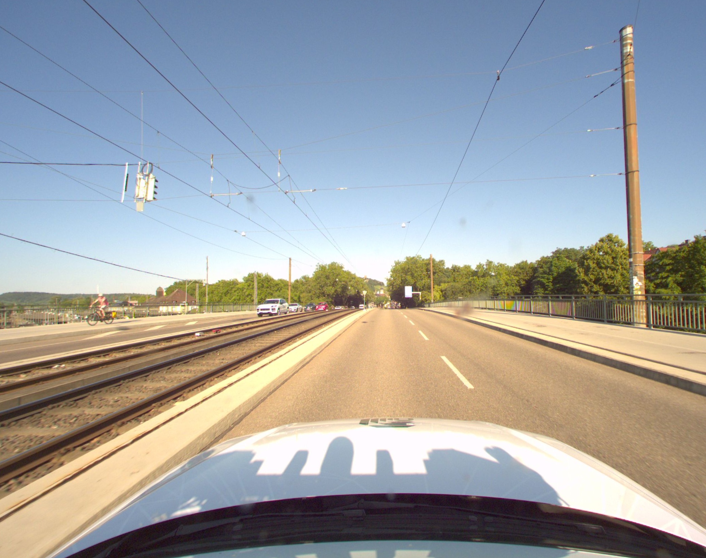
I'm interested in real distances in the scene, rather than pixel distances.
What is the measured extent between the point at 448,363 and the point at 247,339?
7.21 meters

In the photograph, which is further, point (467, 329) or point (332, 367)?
point (467, 329)

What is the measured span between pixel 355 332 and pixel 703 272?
3569 centimetres

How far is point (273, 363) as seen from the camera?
6766 mm

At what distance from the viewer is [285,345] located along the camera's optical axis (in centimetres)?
1005

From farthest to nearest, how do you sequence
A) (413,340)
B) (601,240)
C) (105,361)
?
(601,240)
(413,340)
(105,361)

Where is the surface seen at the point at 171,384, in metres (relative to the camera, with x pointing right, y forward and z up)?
(-3.26, 6.27, -1.89)

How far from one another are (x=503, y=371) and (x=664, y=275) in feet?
131

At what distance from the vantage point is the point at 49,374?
7.49 metres

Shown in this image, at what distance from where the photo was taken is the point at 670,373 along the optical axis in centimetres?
502

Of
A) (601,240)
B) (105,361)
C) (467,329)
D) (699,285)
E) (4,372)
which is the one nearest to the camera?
(4,372)

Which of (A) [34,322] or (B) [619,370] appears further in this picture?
(A) [34,322]

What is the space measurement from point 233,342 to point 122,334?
10.5 meters

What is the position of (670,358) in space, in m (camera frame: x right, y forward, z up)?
(6.31, 5.95, -1.55)

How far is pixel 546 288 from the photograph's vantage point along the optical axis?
58.9 meters

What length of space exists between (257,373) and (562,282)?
64.6 meters

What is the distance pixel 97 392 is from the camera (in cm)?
569

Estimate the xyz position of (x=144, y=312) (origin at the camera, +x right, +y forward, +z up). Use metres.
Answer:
(-17.32, 29.50, -2.81)

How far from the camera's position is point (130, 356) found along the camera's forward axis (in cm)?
855

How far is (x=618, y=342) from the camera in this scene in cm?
795

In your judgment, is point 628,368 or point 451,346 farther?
point 451,346

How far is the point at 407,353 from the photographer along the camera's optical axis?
331 inches

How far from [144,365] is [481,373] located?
7.22 meters
